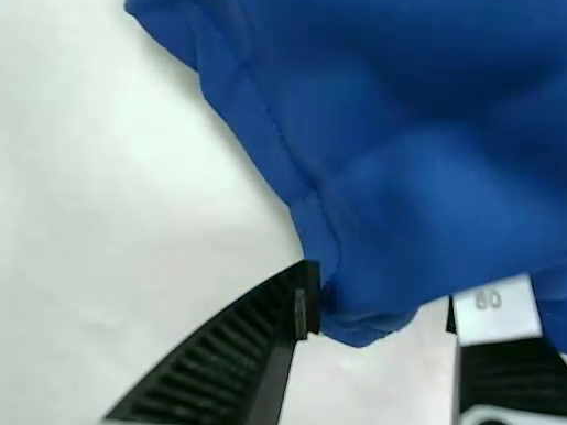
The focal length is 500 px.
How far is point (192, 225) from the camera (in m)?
0.16
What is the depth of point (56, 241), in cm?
16.4
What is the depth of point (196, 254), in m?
0.16
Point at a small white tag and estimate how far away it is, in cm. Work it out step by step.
Location: (493, 311)
Edge pixels: (456, 323), (535, 304)
Size in pixels = sqrt((535 - 456)^2 + (323 - 304)^2) = 81 px
Real size: about 1.6 cm
Distance from the camera = focal length * real size / size in pixels = 500 * 1.6 / 81 = 9.9 cm
